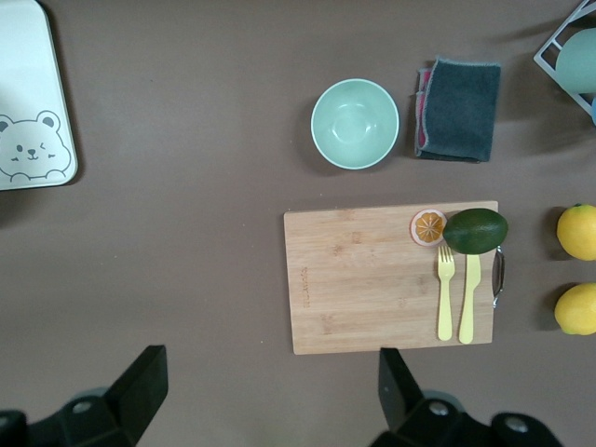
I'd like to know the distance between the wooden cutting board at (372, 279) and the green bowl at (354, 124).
24.2 cm
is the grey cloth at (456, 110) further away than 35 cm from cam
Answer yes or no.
yes
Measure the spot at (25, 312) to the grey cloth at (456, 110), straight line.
75.7 cm
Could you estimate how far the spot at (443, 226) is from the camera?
55.0 cm
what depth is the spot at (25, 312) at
59.7 cm
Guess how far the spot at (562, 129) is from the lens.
54.2 cm
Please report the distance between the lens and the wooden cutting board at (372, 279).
57.2 cm
